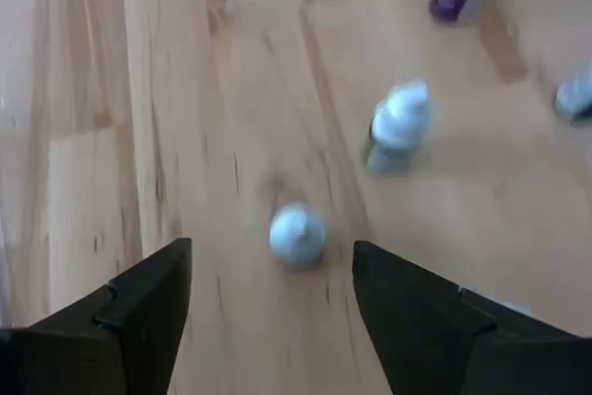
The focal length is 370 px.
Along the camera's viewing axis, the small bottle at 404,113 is 0.11 m out.
